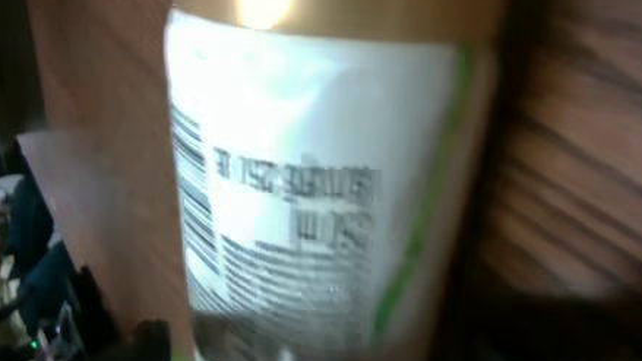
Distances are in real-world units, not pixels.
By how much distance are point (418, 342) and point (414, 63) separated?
53 millimetres

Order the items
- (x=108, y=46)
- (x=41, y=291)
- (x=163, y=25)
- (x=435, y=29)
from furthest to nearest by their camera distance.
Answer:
(x=41, y=291)
(x=108, y=46)
(x=163, y=25)
(x=435, y=29)

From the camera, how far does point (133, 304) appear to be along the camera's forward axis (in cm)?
33.4

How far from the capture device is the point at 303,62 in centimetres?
6.0

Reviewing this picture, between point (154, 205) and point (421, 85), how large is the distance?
0.682ft

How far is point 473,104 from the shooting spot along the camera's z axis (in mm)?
69

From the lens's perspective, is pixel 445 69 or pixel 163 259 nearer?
pixel 445 69

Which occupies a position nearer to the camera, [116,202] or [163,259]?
[163,259]

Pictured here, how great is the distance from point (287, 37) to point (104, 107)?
0.248 metres

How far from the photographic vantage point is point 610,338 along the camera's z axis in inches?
3.07

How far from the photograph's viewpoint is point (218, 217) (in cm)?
7.6

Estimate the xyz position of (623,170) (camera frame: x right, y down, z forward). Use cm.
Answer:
(4.5, -0.2, 7.1)

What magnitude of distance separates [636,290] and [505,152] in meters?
0.030

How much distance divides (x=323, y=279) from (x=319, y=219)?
0.42 inches

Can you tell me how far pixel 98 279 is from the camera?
41.8cm

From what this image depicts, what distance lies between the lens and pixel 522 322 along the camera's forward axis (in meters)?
0.090

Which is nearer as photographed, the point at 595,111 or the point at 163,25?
the point at 595,111

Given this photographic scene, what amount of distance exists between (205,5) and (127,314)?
341mm

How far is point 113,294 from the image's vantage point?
381 millimetres

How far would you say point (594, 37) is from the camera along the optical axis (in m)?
0.070

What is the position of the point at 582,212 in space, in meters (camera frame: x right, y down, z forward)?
(0.043, 0.005, 0.077)

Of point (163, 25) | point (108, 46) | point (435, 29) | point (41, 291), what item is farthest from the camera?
point (41, 291)

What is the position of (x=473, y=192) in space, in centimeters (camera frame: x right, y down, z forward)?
(3.0, 0.2, 9.2)
